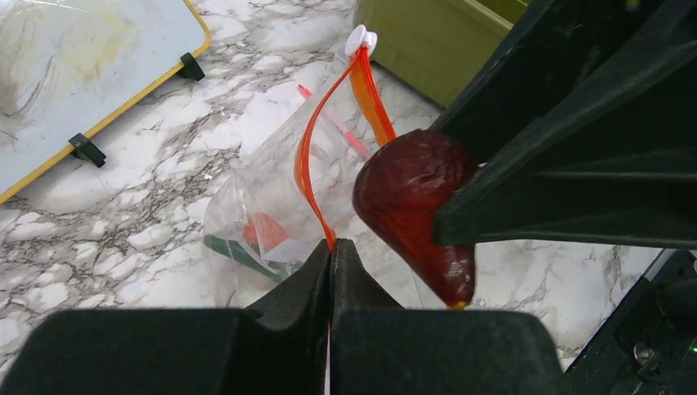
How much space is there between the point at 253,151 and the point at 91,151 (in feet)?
0.511

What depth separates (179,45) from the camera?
0.403 meters

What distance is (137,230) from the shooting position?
0.350 meters

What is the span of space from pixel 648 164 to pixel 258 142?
0.379 m

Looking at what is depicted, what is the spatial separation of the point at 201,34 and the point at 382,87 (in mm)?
239

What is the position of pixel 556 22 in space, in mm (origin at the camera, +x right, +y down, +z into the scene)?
(71, -62, 122)

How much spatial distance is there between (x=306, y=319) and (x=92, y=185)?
0.387 m

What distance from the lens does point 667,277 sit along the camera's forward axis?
46.3 centimetres

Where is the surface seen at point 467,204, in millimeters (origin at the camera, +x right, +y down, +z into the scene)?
(36, 1, 111)

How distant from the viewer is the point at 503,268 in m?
0.424

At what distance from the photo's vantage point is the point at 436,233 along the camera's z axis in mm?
120

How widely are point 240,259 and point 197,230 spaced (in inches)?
2.16

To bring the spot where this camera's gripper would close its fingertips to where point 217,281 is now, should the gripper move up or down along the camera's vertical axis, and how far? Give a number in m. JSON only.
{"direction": "down", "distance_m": 0.059}

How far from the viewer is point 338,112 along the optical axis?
0.463 meters

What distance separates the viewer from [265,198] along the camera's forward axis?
38.8cm

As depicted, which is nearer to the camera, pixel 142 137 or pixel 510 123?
pixel 510 123

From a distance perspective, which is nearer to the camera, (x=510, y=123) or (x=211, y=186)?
(x=510, y=123)

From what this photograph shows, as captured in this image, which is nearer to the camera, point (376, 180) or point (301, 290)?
point (301, 290)

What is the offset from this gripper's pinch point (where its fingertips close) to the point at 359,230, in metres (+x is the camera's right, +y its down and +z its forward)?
(0.016, 0.014, 0.254)

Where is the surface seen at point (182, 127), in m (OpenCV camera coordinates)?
(-0.194, -0.085, 0.406)

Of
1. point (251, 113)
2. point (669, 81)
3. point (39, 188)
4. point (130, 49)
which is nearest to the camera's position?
point (669, 81)

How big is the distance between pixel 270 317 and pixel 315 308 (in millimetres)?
11

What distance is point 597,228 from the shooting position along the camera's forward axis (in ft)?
0.363

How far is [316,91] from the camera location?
1.538 ft

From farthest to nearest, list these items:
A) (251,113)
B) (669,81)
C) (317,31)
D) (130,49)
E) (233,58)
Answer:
(317,31)
(233,58)
(251,113)
(130,49)
(669,81)

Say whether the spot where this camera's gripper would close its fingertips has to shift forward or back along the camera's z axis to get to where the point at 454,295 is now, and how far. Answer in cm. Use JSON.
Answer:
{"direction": "back", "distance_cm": 2.6}

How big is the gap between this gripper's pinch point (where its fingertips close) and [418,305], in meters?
0.264
